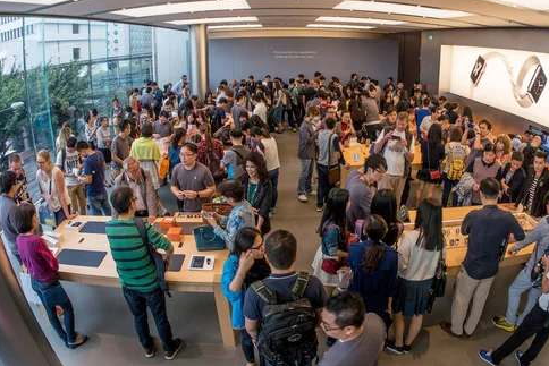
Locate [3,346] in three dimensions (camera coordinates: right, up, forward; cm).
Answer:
(-191, -116, 326)

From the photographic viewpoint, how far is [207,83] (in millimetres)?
13744

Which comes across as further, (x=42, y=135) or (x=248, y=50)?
(x=248, y=50)

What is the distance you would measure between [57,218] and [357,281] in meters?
3.94

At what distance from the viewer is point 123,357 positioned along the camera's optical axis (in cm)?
418

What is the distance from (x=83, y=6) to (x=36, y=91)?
2707mm

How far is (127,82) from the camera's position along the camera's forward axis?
13.4 m

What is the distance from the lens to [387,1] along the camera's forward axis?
5.88m

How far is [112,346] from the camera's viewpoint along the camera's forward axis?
433cm

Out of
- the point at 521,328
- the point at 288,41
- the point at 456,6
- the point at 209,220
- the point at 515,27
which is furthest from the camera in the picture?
the point at 288,41

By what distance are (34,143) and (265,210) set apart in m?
5.15

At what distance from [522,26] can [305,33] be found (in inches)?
414

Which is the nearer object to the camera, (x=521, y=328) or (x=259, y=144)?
(x=521, y=328)

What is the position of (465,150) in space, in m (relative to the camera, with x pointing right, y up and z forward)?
(2.75, 0.47, 6.32)

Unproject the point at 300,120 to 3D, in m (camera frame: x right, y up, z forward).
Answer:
(0.78, 1.87, 13.55)

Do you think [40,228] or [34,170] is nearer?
[40,228]

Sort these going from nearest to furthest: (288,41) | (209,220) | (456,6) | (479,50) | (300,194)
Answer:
(209,220) → (456,6) → (300,194) → (479,50) → (288,41)

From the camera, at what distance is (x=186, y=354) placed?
4.19 m

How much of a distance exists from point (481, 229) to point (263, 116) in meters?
6.61

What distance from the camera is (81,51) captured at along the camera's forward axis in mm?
10133

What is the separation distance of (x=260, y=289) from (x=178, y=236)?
79.8 inches

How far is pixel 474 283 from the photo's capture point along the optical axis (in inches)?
158

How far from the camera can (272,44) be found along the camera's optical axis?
60.3 ft
